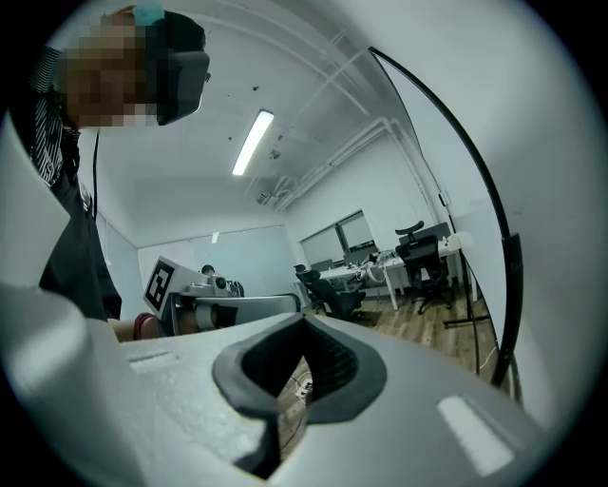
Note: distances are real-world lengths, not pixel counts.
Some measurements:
| direct distance pixel x=202, y=320–pixel x=190, y=328 | 2.6 cm. |
| depth at pixel x=190, y=328 | 13.0 cm. |
| real distance pixel x=328, y=348 to pixel x=192, y=295 | 16.9 cm. |
| pixel x=238, y=314 camera distance | 13.3 cm. |
| depth at pixel x=192, y=295 | 14.6 cm. |
| distance between pixel x=256, y=337 and pixel x=238, y=314 | 7.8 cm. |
| depth to pixel x=202, y=320 | 13.2 cm. |
